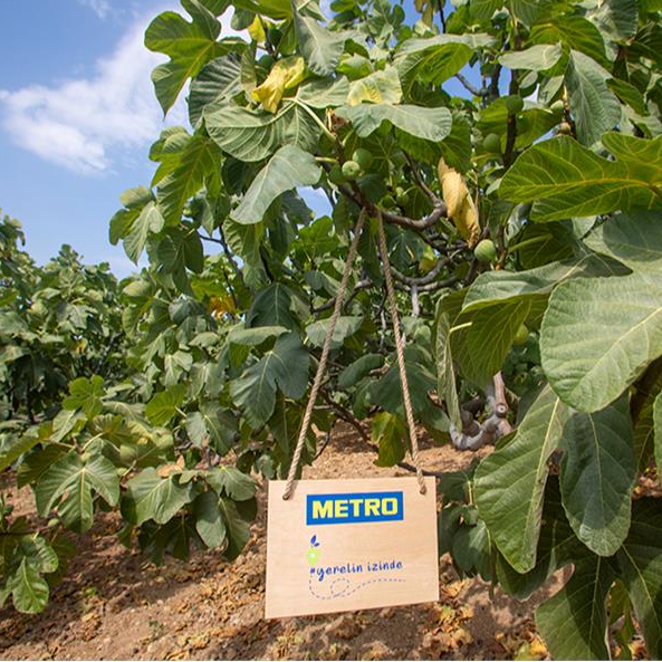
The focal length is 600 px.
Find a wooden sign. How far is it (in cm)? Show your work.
Pixel: (349, 546)
Endpoints: (269, 559), (437, 530)
Span in the image = sqrt((437 - 269)^2 + (559 - 530)^2) = 170 px
Real span: about 19.9 cm
Distance from the camera = focal length * real span / span in the image = 600 * 19.9 / 170 = 70.2 cm
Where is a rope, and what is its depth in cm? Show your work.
Pixel: (324, 356)
Endpoints: (286, 497), (362, 209)
Span in the image = sqrt((362 - 286)^2 + (497 - 209)^2) = 298 px
Real span: about 35.7 cm
Distance from the camera = focal length * real span / span in the image = 600 * 35.7 / 298 = 71.9 cm
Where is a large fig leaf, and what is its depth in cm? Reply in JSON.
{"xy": [605, 179], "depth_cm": 58.2}
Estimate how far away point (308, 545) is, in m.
0.679
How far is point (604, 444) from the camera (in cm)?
60.5
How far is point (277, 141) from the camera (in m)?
0.840
